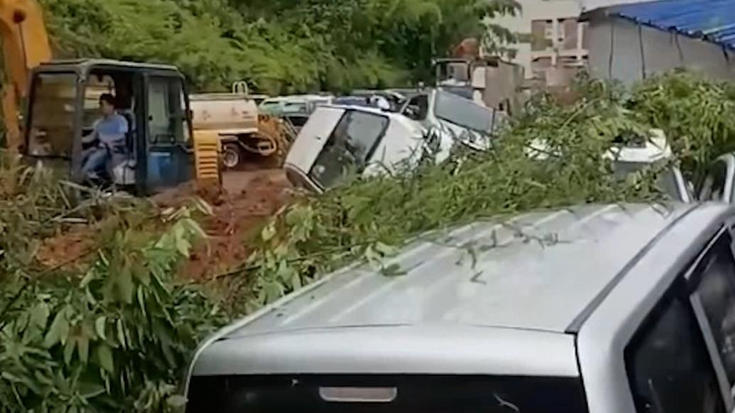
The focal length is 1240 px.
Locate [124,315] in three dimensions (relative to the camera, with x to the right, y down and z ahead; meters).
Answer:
(-0.61, 0.28, 3.13)

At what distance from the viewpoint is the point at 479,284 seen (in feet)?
9.91

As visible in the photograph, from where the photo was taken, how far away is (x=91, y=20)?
22688 mm

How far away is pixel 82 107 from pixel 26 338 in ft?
32.8

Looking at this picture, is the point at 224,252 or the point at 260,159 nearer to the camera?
the point at 224,252

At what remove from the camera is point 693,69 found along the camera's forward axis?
479 inches

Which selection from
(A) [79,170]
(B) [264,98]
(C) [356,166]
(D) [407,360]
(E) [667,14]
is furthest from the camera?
(B) [264,98]

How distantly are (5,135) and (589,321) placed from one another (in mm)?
6687

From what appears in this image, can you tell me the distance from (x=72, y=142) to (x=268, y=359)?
34.0 feet

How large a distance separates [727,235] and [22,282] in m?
2.39

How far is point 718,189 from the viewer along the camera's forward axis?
26.5 feet

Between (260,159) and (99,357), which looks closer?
(99,357)

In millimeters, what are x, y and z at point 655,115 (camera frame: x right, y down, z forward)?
(2106, -666, 9031)

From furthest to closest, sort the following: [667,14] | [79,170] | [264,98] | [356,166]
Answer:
1. [264,98]
2. [667,14]
3. [79,170]
4. [356,166]

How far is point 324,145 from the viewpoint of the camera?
12.7m

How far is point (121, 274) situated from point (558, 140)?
400cm

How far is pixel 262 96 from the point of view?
28.2 metres

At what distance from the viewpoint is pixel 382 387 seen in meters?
2.55

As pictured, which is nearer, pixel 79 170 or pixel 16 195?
pixel 16 195

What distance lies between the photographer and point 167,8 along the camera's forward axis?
25656mm

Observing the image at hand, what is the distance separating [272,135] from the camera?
81.8ft

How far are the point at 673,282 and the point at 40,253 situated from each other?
70.5 inches

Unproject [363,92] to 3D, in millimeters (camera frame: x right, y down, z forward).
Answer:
(-81, -2592, 28125)
